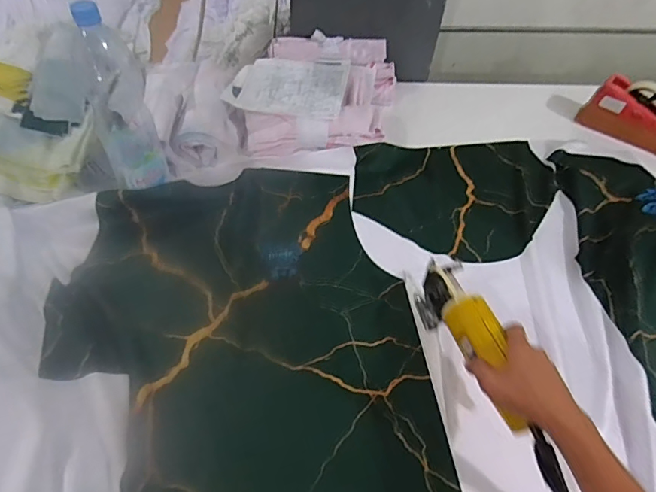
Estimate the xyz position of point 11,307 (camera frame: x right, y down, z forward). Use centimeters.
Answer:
(-41.5, 8.1, 61.8)

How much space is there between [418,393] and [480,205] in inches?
15.17

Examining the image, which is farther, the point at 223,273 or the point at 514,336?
the point at 223,273

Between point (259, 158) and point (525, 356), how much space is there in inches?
23.51

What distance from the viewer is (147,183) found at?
78.8 cm

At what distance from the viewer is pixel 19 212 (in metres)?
0.777

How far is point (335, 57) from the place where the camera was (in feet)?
3.317

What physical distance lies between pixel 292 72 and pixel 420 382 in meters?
0.679

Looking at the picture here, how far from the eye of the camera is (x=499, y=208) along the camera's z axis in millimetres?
863

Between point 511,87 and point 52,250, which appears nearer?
point 52,250

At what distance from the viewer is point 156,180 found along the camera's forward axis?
2.598 feet

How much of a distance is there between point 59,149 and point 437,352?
70.2 cm

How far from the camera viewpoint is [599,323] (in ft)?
2.345

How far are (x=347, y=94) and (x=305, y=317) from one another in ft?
1.628

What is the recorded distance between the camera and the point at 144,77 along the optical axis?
0.953 meters

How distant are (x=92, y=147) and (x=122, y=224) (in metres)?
0.164

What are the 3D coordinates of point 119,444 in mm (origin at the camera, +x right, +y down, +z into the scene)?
(-254, 243, 575)

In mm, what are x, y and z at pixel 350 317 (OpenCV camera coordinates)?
(35, 108, 715)

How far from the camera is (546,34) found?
1.216 metres

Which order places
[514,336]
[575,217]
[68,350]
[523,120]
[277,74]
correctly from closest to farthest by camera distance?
[514,336], [68,350], [575,217], [277,74], [523,120]

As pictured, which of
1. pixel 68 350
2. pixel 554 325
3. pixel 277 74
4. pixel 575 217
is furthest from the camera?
pixel 277 74

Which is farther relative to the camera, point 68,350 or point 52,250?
point 52,250

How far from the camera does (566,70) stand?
4.163ft
